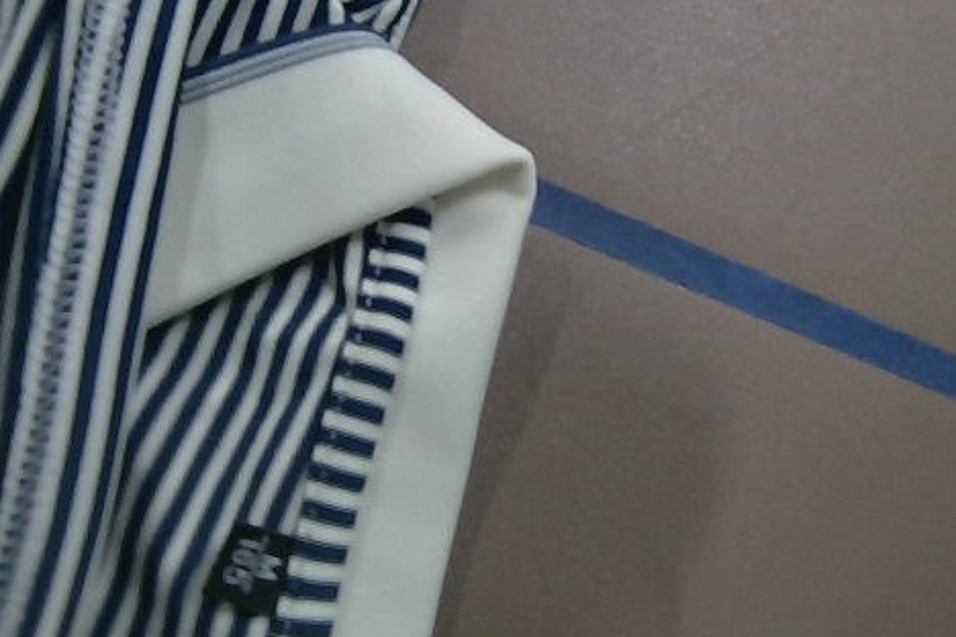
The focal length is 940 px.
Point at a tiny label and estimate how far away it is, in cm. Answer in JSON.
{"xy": [248, 578], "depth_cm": 16.5}
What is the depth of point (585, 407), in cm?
19.5
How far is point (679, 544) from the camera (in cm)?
19.6
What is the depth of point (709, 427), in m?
0.200
